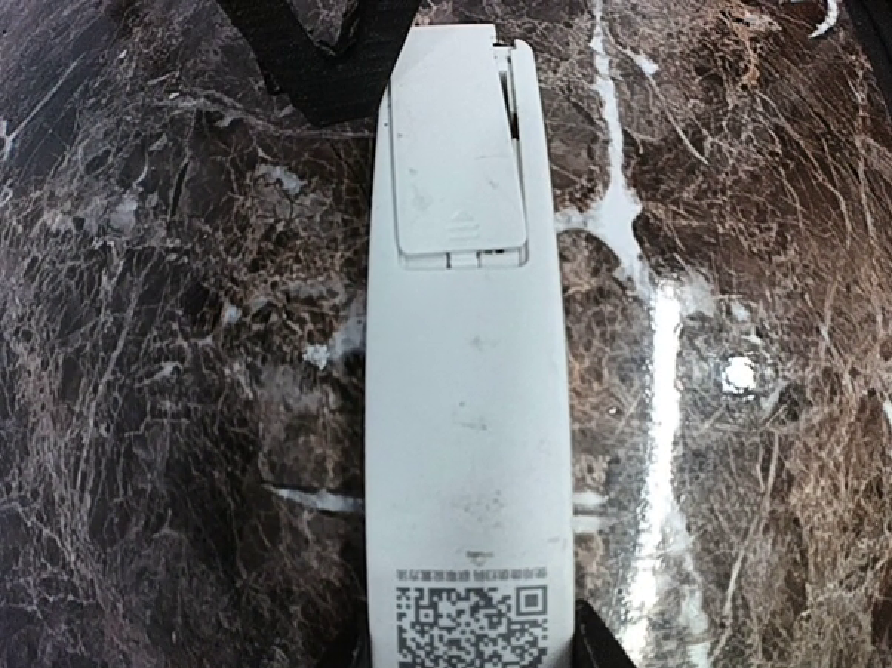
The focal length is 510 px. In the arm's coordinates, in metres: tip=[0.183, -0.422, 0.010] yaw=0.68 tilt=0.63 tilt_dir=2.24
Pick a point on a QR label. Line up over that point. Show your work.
QR label: at (471, 643)
Spot straight below the gripper: (473, 621)
Offset right in the image ≈ 0.000 m
Offset up in the image ≈ 0.003 m
Image right, in the arm's axes = (cos(yaw), sin(yaw)) = (cos(0.68), sin(0.68)) = (0.778, 0.629)
Image up, in the arm's axes = (-sin(yaw), cos(yaw)) = (-0.629, 0.778)
Move = offset right × image right + offset up × image up = 0.000 × (0.778, 0.629) + 0.003 × (-0.629, 0.778) = (-0.002, 0.002) m
Goal = tip + move = (0.183, -0.422) + (-0.002, 0.002) = (0.181, -0.420) m
Distance to move = √((-0.002)² + 0.002²) = 0.003 m
Lined up before the move (within 0.02 m)? 0.003 < 0.02, so yes
